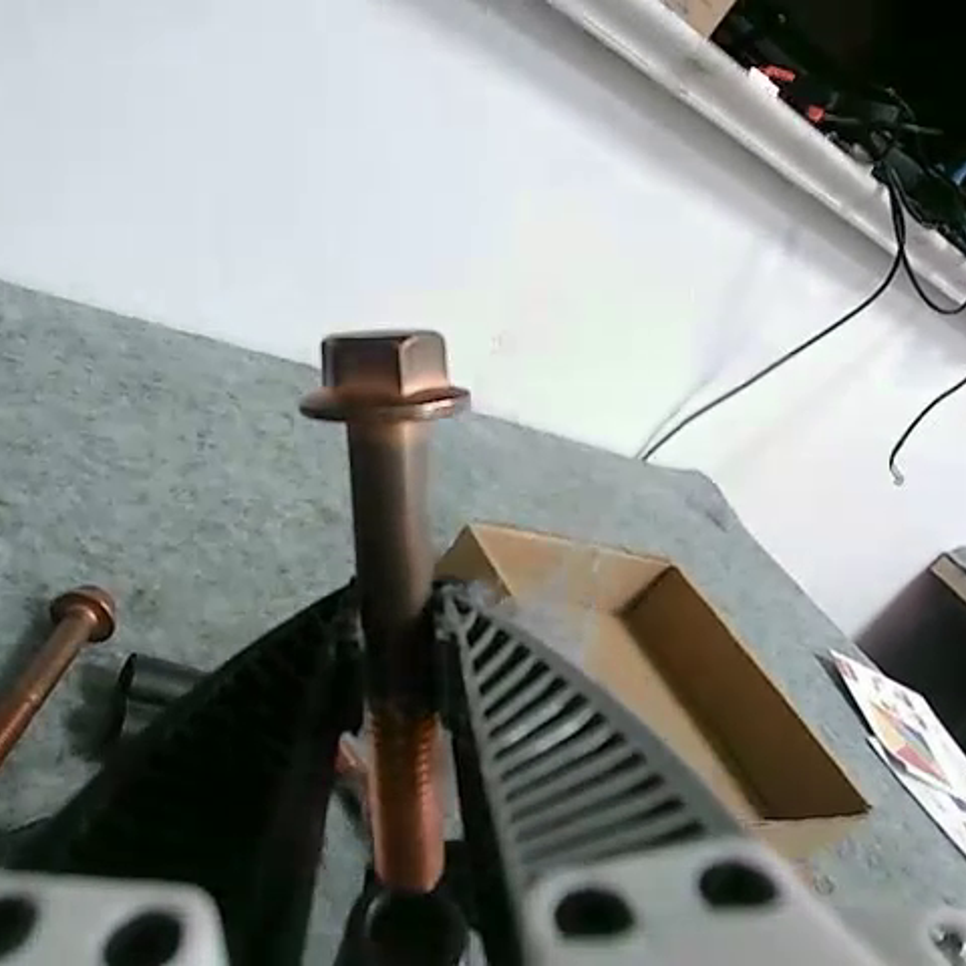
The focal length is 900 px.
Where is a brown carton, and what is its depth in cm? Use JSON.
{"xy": [657, 645], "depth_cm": 47.4}
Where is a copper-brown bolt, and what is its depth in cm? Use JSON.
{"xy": [85, 614], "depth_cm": 27.6}
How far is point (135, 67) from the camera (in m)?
0.401
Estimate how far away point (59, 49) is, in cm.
38.3
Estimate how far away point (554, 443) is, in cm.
66.3
